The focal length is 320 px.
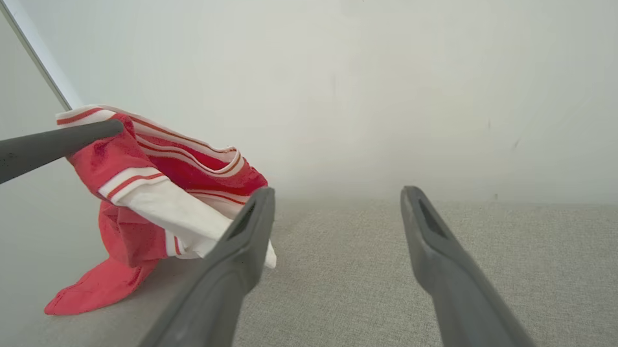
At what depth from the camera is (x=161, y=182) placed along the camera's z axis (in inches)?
9.63

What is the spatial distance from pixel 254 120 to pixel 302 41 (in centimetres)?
20.6

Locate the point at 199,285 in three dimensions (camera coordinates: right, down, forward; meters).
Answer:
(-0.024, 0.025, 0.075)

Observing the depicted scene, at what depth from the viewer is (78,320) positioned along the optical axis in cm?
39.2

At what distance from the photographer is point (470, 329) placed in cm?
6.2

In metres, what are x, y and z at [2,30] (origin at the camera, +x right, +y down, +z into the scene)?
(-0.741, -0.345, 0.799)

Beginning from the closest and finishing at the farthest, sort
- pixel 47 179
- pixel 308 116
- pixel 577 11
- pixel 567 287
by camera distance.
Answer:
pixel 567 287
pixel 577 11
pixel 308 116
pixel 47 179

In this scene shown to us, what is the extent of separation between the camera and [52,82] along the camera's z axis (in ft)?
2.937

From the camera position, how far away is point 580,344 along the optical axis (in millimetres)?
182

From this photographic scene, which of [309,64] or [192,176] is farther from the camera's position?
[309,64]

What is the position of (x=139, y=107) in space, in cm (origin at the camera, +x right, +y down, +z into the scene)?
(-41.7, -16.4, 82.7)

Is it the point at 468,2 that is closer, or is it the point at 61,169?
the point at 468,2

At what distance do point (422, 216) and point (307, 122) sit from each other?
50.0 cm

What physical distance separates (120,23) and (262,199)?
780 millimetres

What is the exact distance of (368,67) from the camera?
46.3 cm

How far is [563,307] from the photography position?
20.5 centimetres

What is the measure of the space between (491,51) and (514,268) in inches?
10.54

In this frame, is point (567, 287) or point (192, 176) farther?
point (192, 176)

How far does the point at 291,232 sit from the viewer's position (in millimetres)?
394

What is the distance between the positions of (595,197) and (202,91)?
0.707 m

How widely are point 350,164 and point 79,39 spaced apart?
0.737m

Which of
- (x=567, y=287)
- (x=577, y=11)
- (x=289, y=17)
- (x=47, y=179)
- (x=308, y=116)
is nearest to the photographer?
(x=567, y=287)

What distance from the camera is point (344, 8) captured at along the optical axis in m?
0.435
